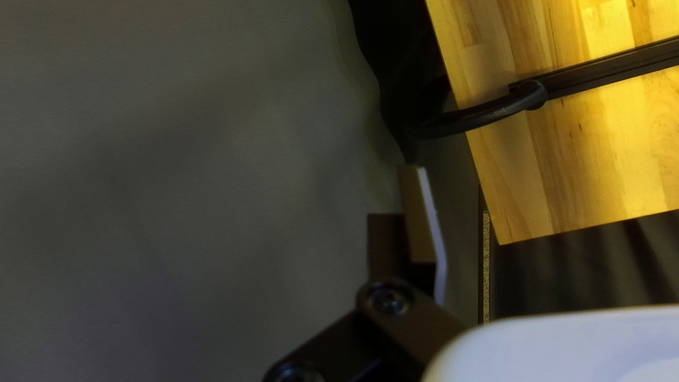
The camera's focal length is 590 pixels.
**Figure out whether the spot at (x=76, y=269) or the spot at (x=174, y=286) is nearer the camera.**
spot at (x=76, y=269)

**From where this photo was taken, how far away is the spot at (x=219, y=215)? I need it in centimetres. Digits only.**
33.1

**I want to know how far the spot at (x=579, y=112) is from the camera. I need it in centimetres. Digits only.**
48.9

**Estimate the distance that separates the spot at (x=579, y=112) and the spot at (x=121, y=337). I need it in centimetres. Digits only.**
39.2

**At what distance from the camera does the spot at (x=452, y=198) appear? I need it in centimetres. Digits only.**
52.8

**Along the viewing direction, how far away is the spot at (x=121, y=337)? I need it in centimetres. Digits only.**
26.5

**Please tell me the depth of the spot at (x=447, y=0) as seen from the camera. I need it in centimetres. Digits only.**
46.1

